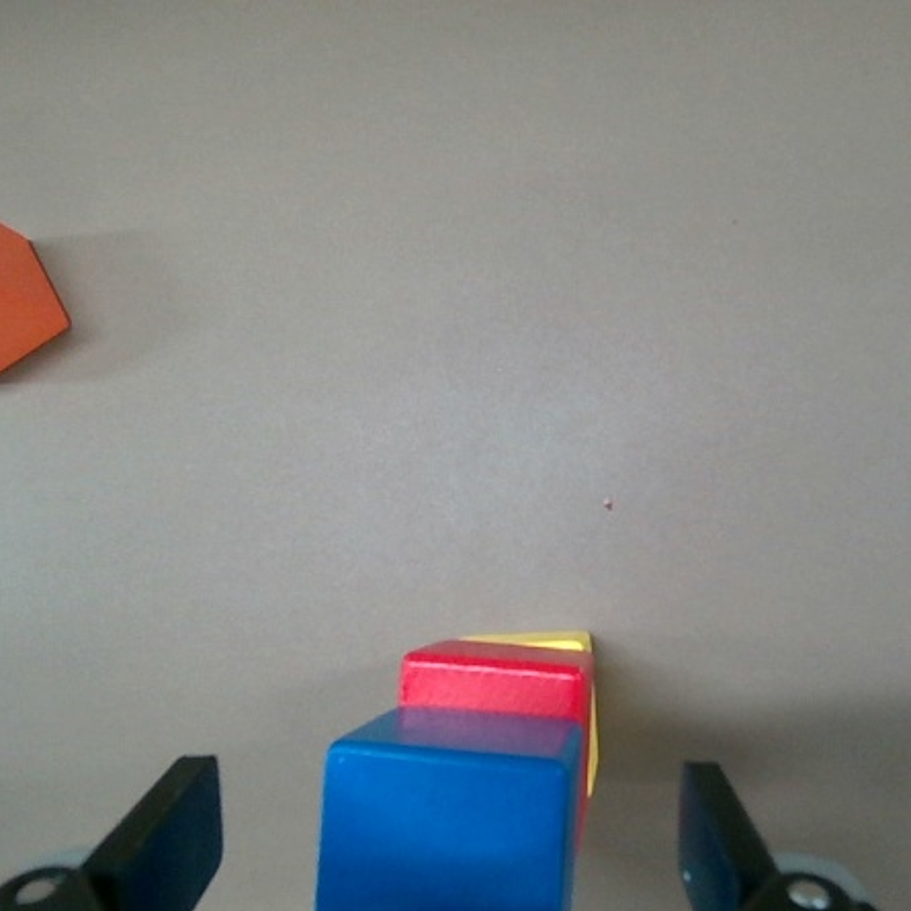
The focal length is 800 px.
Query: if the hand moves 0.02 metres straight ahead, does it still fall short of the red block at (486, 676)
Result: Yes.
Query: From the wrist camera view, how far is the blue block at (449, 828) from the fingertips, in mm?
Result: roughly 13 millimetres
